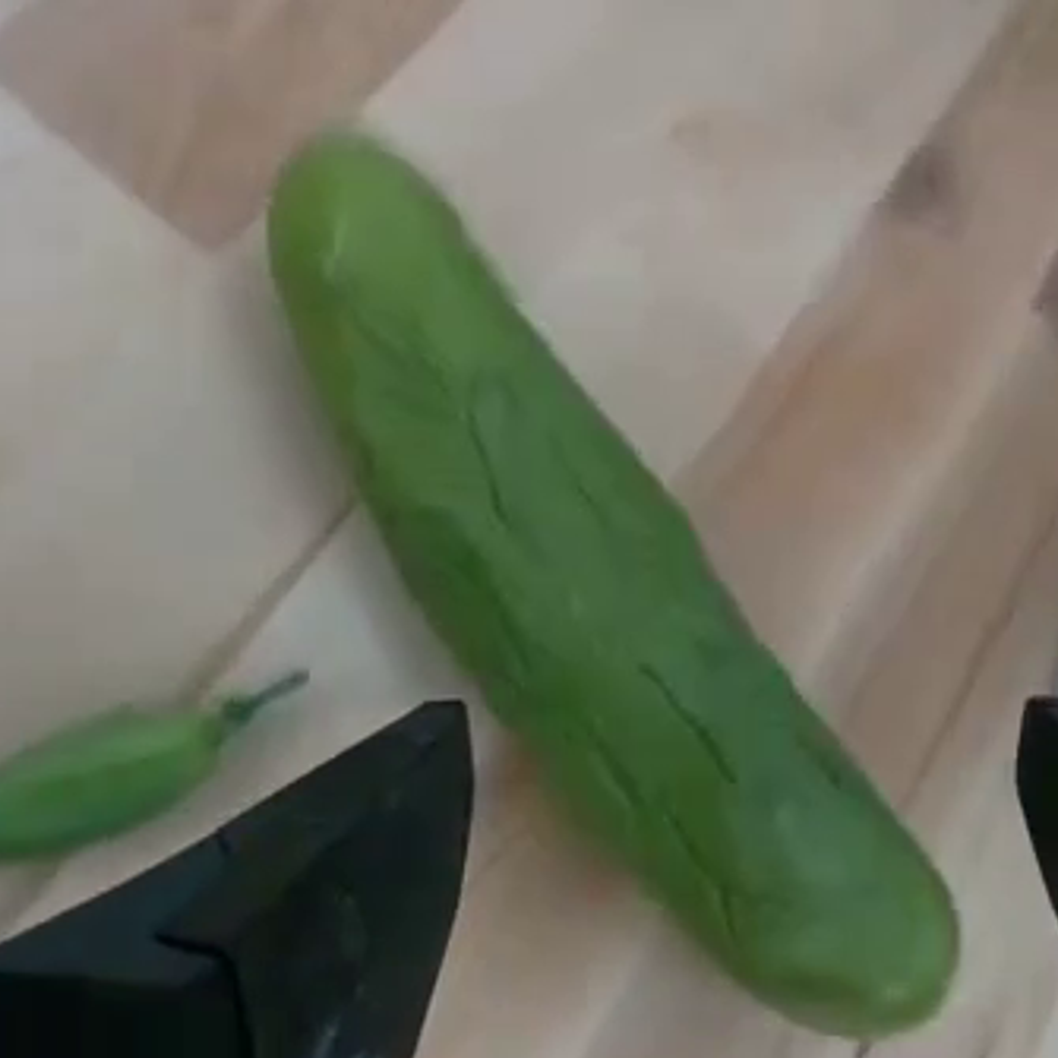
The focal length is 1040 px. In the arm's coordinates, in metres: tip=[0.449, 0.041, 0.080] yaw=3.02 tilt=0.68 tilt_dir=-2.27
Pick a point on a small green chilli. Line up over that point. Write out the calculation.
Small green chilli: at (26, 794)
Where the gripper would land: (594, 753)
Gap right in the image ~ -0.075 m
Gap up in the image ~ -0.006 m
Image right, in the arm's axes = (cos(yaw), sin(yaw)) = (cos(3.02), sin(3.02)) = (-0.993, 0.121)
Image up, in the arm's axes = (-sin(yaw), cos(yaw)) = (-0.121, -0.993)
Move = gap right * image right + gap up * image up = -0.075 * (-0.993, 0.121) + (-0.006) * (-0.121, -0.993) = (0.075, -0.003) m
Goal = tip + move = (0.449, 0.041) + (0.075, -0.003) = (0.524, 0.038) m
Distance to move = sqrt(0.075**2 + (-0.003)**2) = 0.075 m
Lined up before the move (within 0.02 m)? 0.075 >= 0.02, so no
